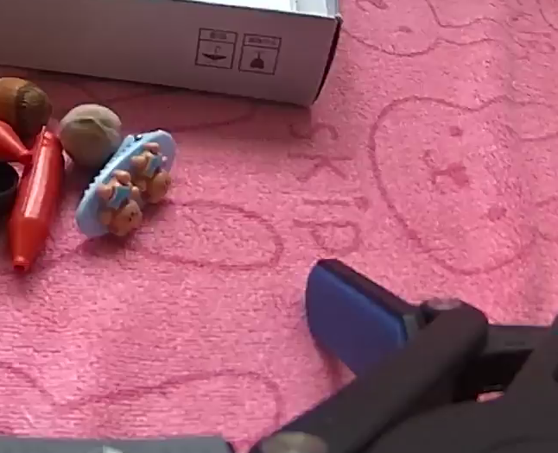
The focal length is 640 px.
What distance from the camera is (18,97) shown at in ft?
0.564

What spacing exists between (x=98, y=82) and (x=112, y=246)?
68mm

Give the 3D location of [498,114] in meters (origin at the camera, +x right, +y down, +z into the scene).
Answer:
(0.087, -0.039, 0.239)

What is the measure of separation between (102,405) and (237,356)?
0.035 m

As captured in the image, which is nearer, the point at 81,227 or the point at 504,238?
the point at 81,227

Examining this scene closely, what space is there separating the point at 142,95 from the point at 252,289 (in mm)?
81

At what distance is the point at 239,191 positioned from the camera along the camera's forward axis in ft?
0.618

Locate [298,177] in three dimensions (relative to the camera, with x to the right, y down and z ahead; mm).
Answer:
(6, -15, 198)

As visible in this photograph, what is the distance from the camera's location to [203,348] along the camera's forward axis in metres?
0.154

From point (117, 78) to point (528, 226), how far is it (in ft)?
0.481

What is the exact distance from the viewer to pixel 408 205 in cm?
19.9

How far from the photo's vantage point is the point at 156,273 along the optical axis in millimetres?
164

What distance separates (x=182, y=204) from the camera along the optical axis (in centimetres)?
18.1

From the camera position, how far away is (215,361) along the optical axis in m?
0.152

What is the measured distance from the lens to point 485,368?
0.295 feet

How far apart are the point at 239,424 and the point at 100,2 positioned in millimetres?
128

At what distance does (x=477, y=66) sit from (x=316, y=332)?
15.6cm

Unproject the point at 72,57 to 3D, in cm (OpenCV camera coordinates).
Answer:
(-6.6, -5.5, 19.7)

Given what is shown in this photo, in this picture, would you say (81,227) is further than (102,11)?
No

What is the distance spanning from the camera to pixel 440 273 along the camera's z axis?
184 mm
